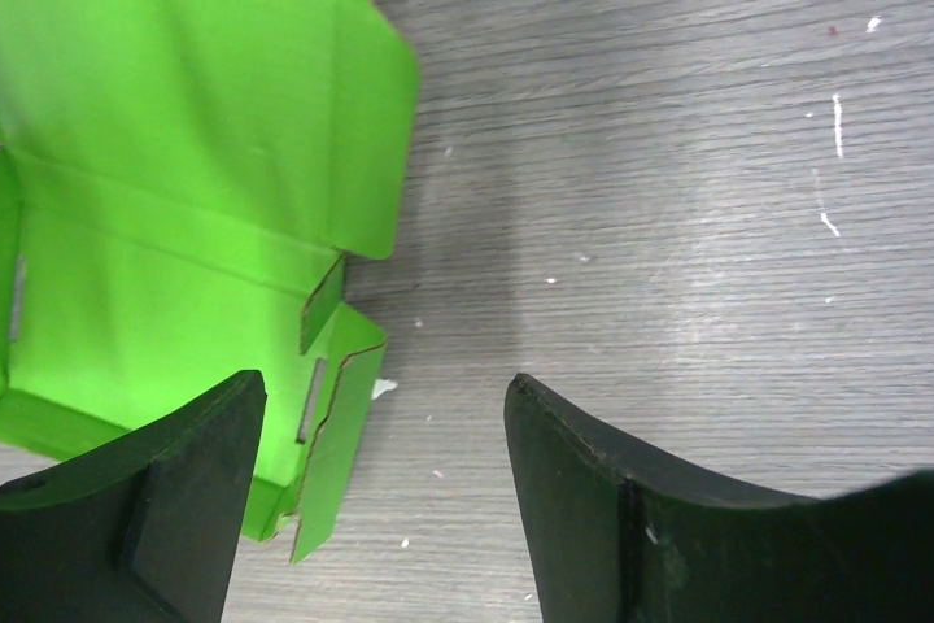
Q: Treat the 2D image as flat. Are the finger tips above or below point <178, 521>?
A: Above
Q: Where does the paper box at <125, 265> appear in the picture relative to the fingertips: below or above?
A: Above
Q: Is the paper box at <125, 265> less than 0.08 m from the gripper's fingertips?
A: No
